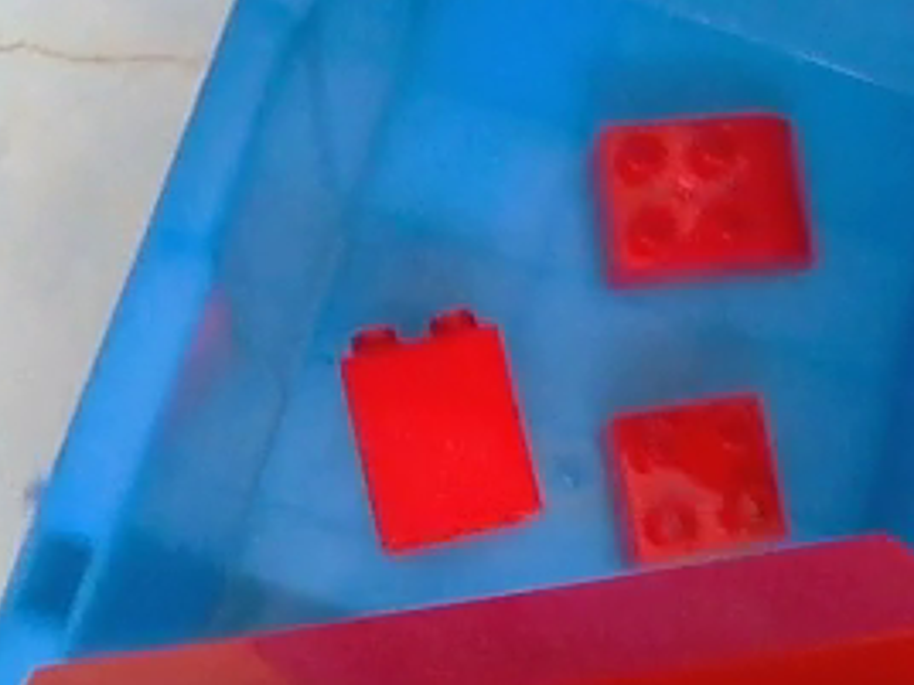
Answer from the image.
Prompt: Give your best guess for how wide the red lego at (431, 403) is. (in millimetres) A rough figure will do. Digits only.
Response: 30

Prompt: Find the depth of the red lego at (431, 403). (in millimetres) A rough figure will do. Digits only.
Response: 256

